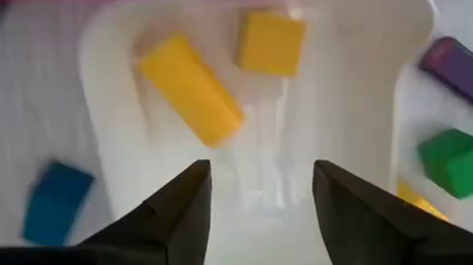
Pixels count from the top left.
Q: Relative to the camera, what is the 3D location of the yellow bar? Give three values in mm along the axes x right, y forward, z up.
A: (-22, 180, 15)
